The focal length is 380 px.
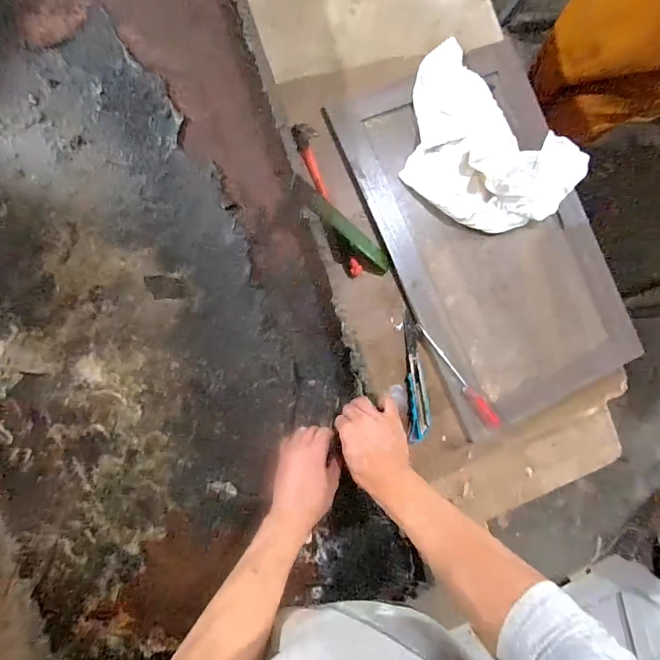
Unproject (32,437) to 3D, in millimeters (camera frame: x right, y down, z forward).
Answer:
(-458, 166, 584)

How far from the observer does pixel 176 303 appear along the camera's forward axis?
1.964 ft

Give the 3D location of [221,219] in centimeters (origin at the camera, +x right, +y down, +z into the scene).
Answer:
(-17.2, -17.5, 60.3)

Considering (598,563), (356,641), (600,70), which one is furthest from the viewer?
(598,563)

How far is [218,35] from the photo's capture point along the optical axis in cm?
55.9

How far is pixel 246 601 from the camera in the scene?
0.378 meters

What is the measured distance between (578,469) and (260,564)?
635mm

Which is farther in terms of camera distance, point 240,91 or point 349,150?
point 349,150

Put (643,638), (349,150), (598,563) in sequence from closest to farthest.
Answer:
(349,150)
(643,638)
(598,563)

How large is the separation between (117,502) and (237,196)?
51.3 centimetres

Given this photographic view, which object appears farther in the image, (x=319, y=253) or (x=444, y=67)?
(x=444, y=67)

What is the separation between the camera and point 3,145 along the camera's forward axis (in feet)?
1.873

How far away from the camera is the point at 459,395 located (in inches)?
26.34

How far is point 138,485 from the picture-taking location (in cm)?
59.7

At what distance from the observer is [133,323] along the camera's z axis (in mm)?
596

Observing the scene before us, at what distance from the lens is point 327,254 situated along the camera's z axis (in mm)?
570

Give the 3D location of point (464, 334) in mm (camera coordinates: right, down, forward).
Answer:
(242, 9, 683)

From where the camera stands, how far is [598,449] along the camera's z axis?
0.735 metres

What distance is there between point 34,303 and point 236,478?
16.17 inches

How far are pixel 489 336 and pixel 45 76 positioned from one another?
831 millimetres

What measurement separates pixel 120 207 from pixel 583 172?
81.6cm

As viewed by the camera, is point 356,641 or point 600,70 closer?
point 356,641

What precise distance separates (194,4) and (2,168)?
0.377 metres
